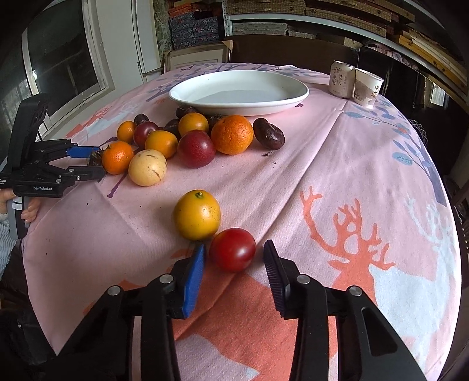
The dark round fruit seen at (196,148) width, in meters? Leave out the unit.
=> 0.037
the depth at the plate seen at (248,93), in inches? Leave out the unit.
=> 12.4
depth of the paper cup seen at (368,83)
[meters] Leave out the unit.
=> 0.246
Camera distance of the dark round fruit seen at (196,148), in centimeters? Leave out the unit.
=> 16.6
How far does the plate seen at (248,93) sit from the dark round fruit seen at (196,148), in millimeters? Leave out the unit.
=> 229
